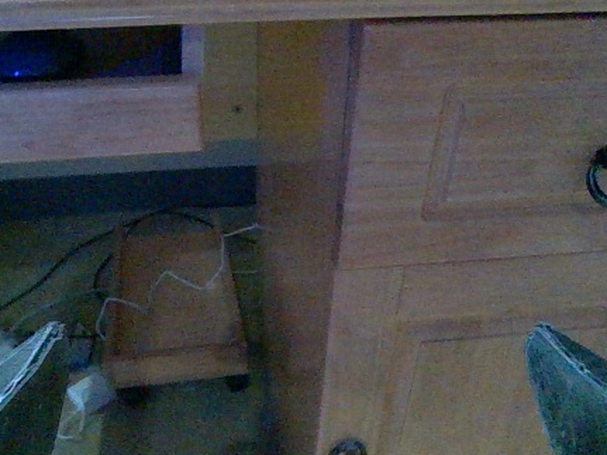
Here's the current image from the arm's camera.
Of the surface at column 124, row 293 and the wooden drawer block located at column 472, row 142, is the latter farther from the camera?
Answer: No.
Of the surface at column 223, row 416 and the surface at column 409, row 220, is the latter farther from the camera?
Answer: No.
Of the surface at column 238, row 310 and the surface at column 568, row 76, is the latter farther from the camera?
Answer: No.
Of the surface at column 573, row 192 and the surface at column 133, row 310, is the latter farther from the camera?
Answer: Yes.
